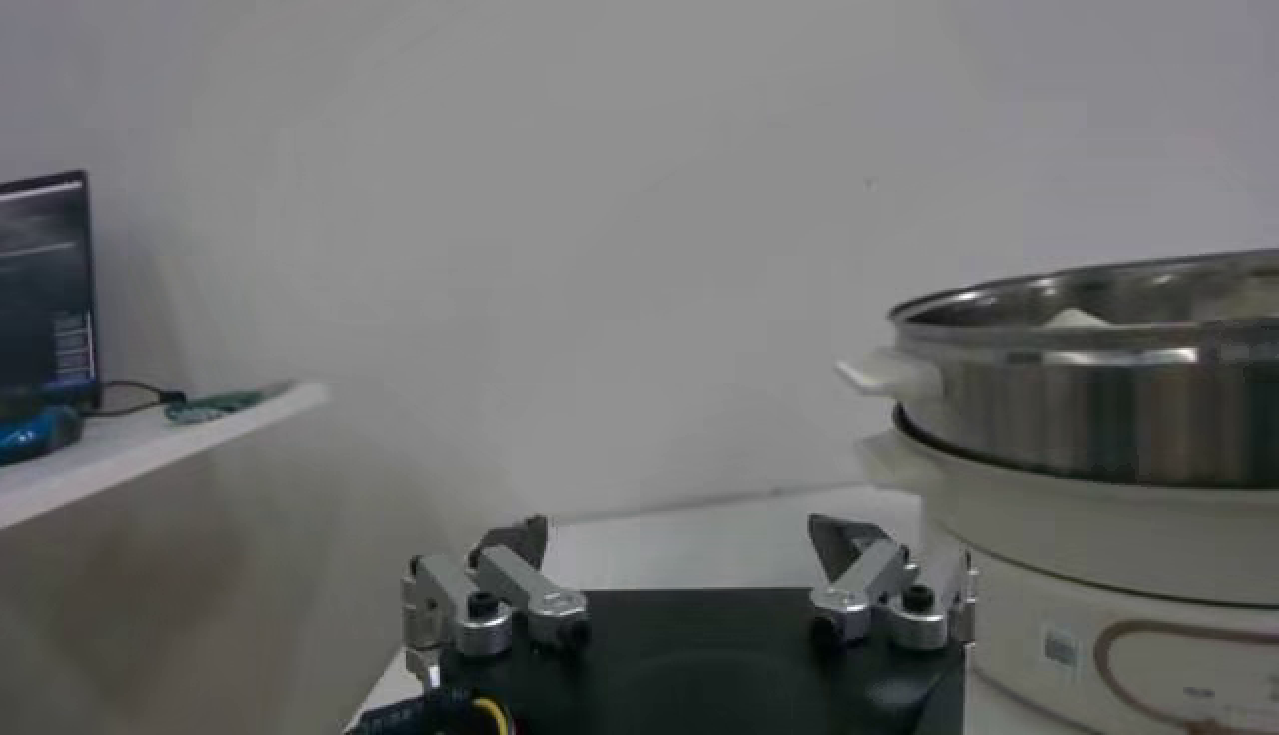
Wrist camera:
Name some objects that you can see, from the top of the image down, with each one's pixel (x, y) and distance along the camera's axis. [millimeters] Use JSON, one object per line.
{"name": "stainless steel steamer pot", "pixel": [1158, 372], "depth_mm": 277}
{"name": "blue computer mouse", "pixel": [52, 428], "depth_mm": 460}
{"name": "white electric cooker", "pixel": [1102, 444], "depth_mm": 297}

